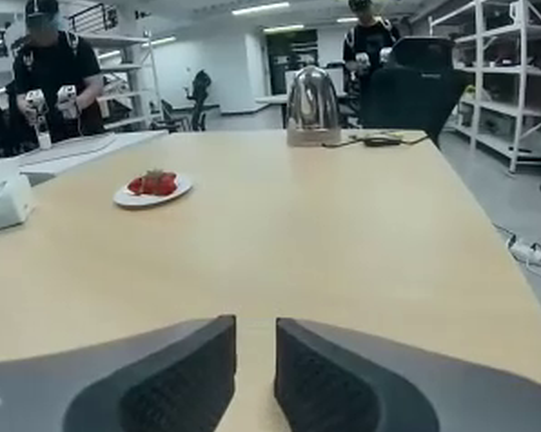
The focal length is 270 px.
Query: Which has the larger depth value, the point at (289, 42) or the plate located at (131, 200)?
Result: I think the point at (289, 42).
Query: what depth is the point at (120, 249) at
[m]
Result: The camera is 0.329 m from the point at (120, 249).
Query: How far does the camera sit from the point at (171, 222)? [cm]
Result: Approximately 38.9 cm.
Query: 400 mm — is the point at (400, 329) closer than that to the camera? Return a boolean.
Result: True
